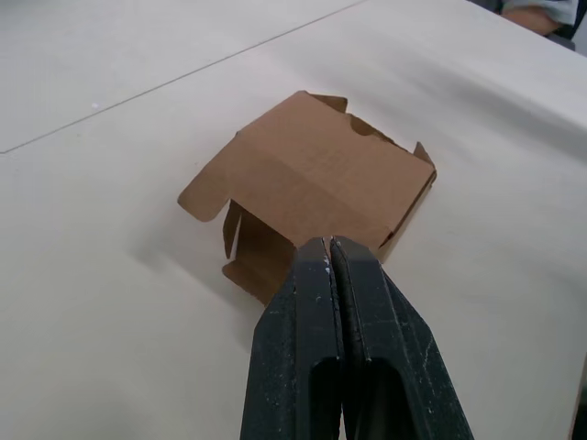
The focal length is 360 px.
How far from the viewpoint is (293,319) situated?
6.6cm

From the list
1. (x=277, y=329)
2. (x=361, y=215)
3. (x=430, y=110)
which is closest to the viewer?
(x=277, y=329)

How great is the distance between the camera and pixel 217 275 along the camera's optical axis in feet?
0.742

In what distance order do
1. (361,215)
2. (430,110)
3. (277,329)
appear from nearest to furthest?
(277,329), (361,215), (430,110)

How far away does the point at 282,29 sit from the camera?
0.465 metres

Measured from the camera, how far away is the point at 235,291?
0.221 m

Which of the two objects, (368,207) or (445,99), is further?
(445,99)

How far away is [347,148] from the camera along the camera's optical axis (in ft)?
0.736

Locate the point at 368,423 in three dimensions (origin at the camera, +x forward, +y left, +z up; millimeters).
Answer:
(62, -13, -35)

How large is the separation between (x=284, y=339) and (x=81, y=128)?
30.5 cm

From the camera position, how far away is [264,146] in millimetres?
214

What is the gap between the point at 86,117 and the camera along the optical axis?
30.3cm

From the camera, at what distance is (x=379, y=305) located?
2.52 inches

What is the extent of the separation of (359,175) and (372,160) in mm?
17

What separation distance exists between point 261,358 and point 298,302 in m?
0.012

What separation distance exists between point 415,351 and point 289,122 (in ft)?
0.637

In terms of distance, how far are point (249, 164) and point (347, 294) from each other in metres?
0.148

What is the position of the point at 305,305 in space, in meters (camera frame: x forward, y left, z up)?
(0.065, -0.002, -0.016)

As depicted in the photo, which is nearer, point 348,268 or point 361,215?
point 348,268

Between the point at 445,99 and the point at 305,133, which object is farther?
the point at 445,99

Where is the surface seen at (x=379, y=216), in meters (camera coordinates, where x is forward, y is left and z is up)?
(0.192, -0.045, 0.001)

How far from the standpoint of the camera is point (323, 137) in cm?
22.8

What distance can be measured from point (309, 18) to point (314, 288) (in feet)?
1.687
